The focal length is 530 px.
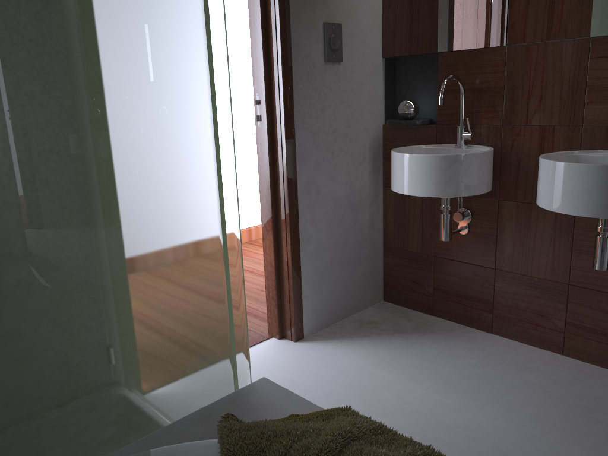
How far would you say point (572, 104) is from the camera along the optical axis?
2.00m

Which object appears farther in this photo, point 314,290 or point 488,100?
point 314,290

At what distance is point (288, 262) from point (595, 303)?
4.13ft

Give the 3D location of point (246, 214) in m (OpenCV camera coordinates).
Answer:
(-0.45, -0.11, 4.16)

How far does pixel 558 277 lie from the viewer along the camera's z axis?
2169 mm

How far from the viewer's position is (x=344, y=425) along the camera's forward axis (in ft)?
3.17

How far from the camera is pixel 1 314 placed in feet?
2.81

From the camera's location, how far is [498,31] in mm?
2145

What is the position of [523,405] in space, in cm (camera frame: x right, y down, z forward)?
(78, 64, 188)

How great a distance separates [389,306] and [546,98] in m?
1.29

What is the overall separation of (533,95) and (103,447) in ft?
6.38

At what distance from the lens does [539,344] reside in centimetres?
229

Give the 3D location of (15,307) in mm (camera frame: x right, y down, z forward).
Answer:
(-476, 131, 870)

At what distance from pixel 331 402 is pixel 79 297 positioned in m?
1.25

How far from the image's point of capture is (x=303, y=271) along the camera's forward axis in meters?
2.41

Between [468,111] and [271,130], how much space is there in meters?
0.87

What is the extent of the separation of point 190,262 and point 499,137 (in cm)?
162

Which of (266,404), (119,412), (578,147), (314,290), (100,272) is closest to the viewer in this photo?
(100,272)

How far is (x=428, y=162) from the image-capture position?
2.04m

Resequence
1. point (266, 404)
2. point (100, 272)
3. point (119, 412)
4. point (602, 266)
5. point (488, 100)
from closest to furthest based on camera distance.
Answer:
1. point (100, 272)
2. point (119, 412)
3. point (266, 404)
4. point (602, 266)
5. point (488, 100)

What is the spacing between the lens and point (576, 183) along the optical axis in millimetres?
1655

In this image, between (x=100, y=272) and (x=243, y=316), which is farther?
(x=243, y=316)

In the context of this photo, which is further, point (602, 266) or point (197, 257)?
point (602, 266)
